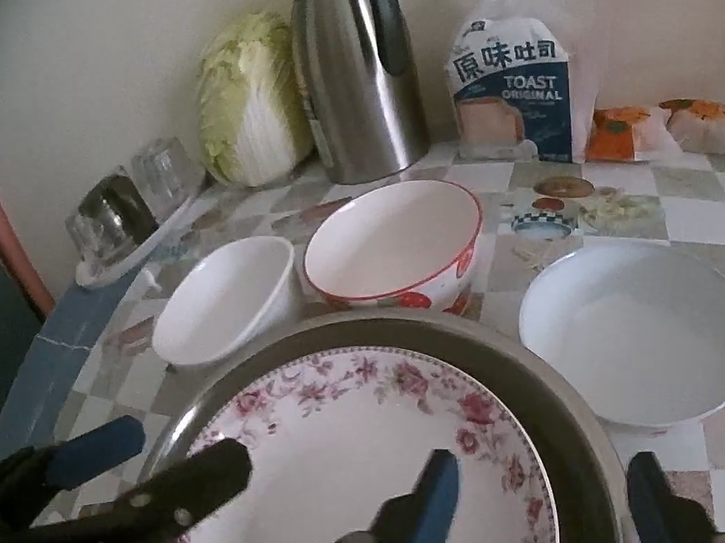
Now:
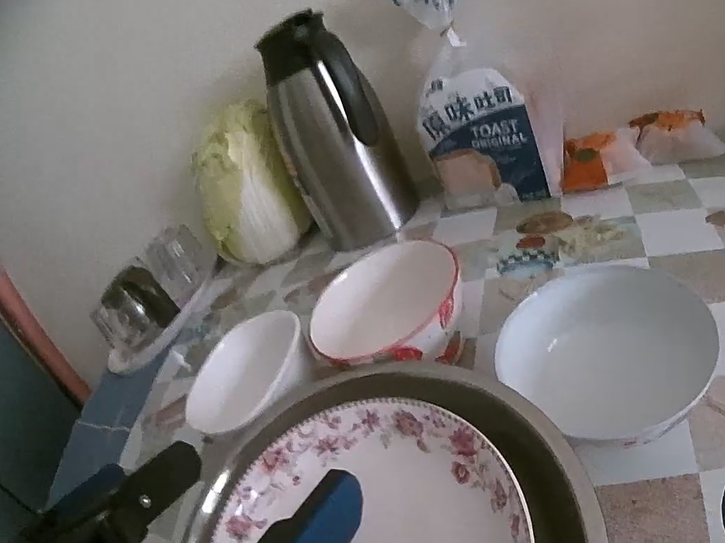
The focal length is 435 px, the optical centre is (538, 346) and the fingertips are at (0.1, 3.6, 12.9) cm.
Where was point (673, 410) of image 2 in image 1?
[708, 406]
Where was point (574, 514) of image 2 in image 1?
[604, 506]
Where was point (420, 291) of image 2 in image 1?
[436, 236]
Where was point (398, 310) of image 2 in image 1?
[409, 252]
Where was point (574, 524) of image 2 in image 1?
[603, 518]
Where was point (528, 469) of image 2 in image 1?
[552, 449]
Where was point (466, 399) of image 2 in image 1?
[486, 362]
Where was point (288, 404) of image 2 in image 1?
[271, 341]
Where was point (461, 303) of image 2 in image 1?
[477, 255]
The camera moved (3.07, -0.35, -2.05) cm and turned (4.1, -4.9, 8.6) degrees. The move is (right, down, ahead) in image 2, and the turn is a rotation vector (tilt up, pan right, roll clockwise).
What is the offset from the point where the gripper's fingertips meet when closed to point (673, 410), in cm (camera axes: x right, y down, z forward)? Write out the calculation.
Same point in image 1: (708, 406)
Lens distortion: small
Without the rotation = (708, 406) rotated by (-4.1, 4.9, -8.6) degrees = (764, 411)
Disparity in x = 764 − 673 = 91 px
Pixels from centre = 764 − 538 = 226 px
Depth = (focal length × move right − pixels from centre × move ahead) ÷ disparity = (435 × 3.07 − 226 × (-2.05)) ÷ 91 = (1335.45 − (-463.3)) ÷ 91 = 1798.75 ÷ 91 = 19.8 cm
Right of the camera ≈ 6.4 cm
Down from the camera ≈ 3.0 cm
From the fingertips = (right, down, depth) − fingertips = (6.4, 3.0, 19.8) − (0.1, 3.6, 12.9) = (6.3, -0.6, 6.9) cm
Between the fingers? no
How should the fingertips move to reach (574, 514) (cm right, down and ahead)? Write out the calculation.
Same point in image 1: (604, 506)
Lens distortion: small
Without the rotation = (604, 506) rotated by (-4.1, 4.9, -8.6) degrees = (672, 531)
Disparity in x = 672 − 574 = 98 px
Pixels from centre = 672 − 538 = 134 px
Depth = (focal length × move right − pixels from centre × move ahead) ÷ disparity = (435 × 3.07 − 134 × (-2.05)) ÷ 98 = (1335.45 − (-274.7)) ÷ 98 = 1610.15 ÷ 98 = 16.4 cm
Right of the camera ≈ 1.5 cm
Down from the camera ≈ 6.7 cm
From the fingertips = (right, down, depth) − fingertips = (1.5, 6.7, 16.4) − (0.1, 3.6, 12.9) = (1.4, 3.1, 3.5) cm
Between the fingers? no
